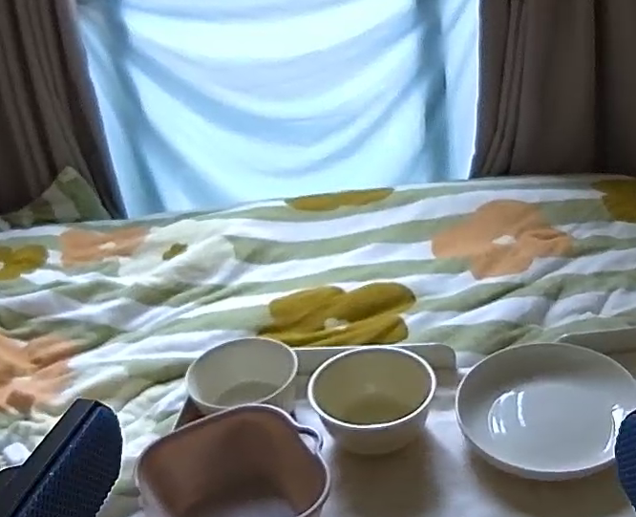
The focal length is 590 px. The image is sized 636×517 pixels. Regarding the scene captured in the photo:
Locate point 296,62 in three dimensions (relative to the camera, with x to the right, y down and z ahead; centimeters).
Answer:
(-6.4, -52.8, 153.5)

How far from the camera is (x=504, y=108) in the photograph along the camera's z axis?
4.540ft

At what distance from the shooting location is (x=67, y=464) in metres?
0.09

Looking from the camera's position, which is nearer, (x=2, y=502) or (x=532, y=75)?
(x=2, y=502)

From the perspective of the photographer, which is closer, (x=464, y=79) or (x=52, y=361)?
(x=52, y=361)

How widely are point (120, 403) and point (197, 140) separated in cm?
95.0

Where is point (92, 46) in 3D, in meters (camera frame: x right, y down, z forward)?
(-0.657, -0.597, 1.525)

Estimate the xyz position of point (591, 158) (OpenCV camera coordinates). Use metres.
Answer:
(0.720, -0.265, 1.424)

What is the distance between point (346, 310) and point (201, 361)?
18.30 inches

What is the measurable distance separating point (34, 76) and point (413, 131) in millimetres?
1074

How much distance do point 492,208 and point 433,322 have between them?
1.303ft

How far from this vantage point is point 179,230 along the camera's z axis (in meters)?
1.30

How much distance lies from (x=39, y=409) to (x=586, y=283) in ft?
3.15

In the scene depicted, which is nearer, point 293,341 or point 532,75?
point 293,341

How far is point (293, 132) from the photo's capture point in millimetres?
1617

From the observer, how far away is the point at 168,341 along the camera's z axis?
0.98 metres

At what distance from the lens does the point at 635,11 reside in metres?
1.19

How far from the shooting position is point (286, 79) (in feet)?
5.10

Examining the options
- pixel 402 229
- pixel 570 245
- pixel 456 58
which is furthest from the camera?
pixel 456 58

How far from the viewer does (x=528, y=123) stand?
137.5 cm

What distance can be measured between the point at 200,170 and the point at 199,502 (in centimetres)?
131.7

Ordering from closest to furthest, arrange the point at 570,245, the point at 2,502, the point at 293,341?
1. the point at 2,502
2. the point at 293,341
3. the point at 570,245

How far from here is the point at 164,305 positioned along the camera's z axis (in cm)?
110.3
